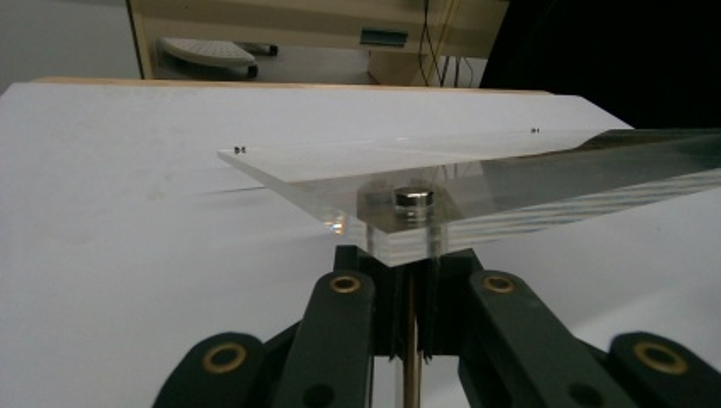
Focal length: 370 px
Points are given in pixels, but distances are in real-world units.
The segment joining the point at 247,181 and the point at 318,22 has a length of 125 centimetres.
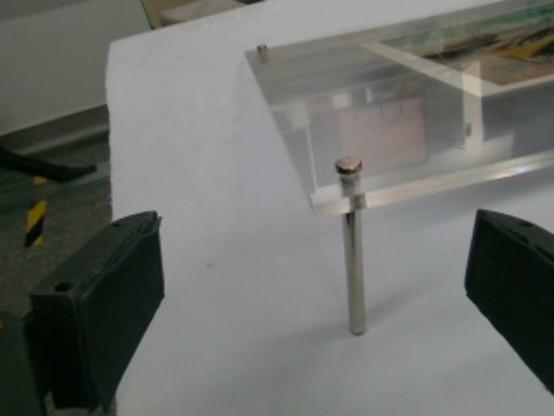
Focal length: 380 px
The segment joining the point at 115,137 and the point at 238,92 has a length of 9 centimetres.
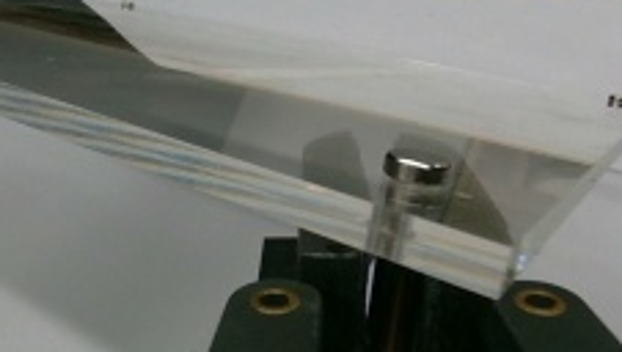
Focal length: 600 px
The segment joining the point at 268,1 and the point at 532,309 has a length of 43 centimetres.
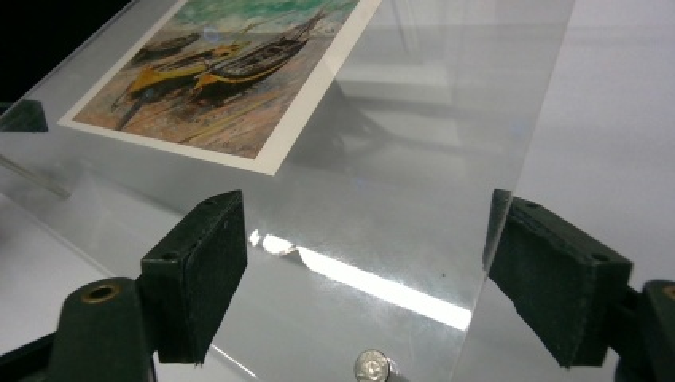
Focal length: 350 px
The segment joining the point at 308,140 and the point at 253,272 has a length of 9 centimetres.
